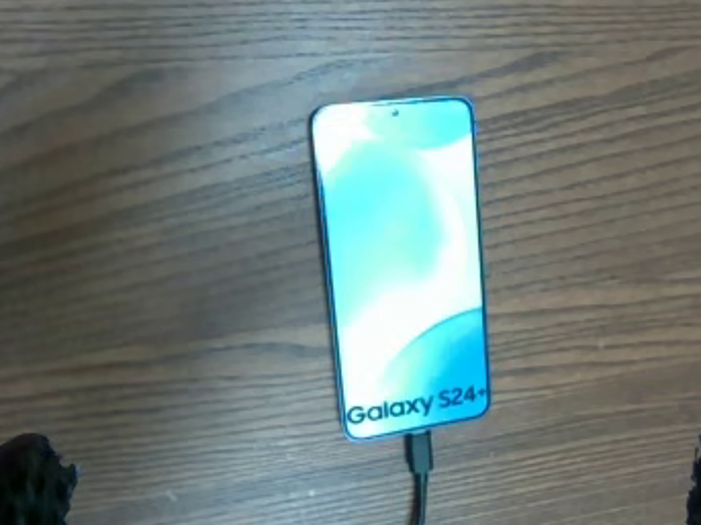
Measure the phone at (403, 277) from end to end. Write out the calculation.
Physical size ≈ 15.8 cm
Opposite edges: (391, 100), (414, 430)
Size in the image = √((414 - 391)² + (430 - 100)²) = 331 px
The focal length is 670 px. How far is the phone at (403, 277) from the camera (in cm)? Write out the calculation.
Depth = focal length × physical size / size in the image = 670 × 15.8 / 331 = 32.0 cm
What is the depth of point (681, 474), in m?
0.382
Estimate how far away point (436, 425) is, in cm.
32.8
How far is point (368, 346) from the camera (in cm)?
31.2
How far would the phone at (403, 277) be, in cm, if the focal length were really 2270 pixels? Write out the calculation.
Depth = focal length × physical size / size in the image = 2270 × 15.8 / 331 = 108.4 cm
